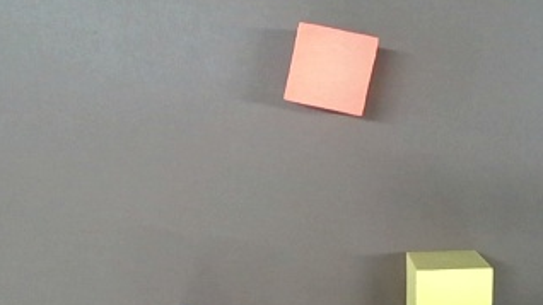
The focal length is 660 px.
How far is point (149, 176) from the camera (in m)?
0.595
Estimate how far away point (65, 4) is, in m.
0.571
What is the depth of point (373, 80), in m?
0.562
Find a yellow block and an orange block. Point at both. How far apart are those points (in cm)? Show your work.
Yellow block: pixel (451, 285), depth ~ 52.6 cm
Orange block: pixel (333, 60), depth ~ 50.5 cm
Offset across the image ~ 19.9 cm
Depth offset = 52.6 - 50.5 = 2.1 cm
Total distance = sqrt(offset across the image**2 + depth offset**2) = sqrt(19.9**2 + 2.1**2) = 20.0 cm
